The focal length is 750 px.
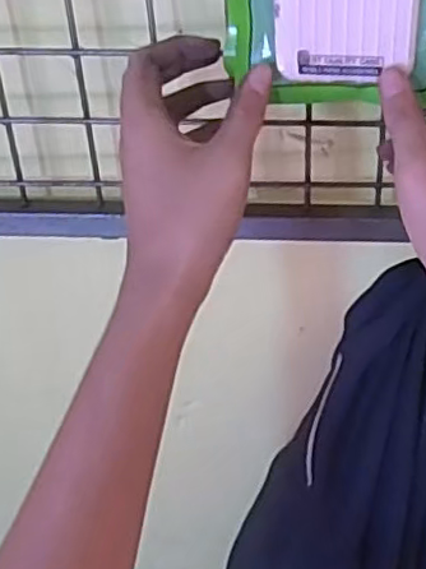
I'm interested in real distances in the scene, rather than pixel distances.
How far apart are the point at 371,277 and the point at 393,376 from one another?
0.264 feet

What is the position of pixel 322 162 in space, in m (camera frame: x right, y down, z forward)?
(0.079, -0.088, 0.530)

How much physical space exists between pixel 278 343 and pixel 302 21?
13.68 inches

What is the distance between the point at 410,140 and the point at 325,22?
75mm

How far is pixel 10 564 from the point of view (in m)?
0.34

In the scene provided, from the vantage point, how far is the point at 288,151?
0.53 meters

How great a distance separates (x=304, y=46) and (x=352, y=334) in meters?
0.30

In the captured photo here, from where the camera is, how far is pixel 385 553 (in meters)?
0.68

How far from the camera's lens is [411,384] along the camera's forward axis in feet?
1.96

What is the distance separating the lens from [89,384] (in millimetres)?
363

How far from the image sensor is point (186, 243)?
14.19 inches

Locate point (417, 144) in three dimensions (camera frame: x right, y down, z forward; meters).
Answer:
(0.100, -0.068, 0.354)

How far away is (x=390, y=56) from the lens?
372mm

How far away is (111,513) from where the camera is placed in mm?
356

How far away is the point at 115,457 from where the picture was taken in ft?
1.17

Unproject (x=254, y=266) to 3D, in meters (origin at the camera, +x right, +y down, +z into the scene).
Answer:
(0.035, -0.017, 0.622)
